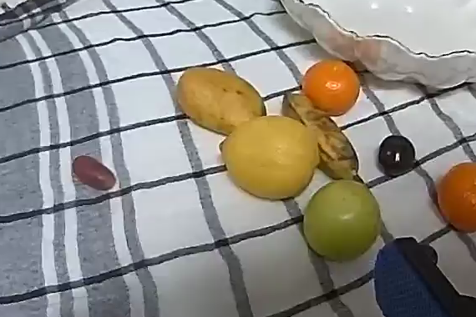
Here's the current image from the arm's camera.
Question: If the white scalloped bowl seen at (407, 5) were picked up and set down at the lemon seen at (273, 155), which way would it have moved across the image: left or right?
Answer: Left

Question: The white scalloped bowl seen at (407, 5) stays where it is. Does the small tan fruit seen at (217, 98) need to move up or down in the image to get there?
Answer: Up

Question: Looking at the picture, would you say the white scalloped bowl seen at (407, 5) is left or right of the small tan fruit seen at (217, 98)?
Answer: Right

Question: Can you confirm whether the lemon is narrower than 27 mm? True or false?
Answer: False

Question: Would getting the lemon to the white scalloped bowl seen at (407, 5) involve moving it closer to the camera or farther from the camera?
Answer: Farther

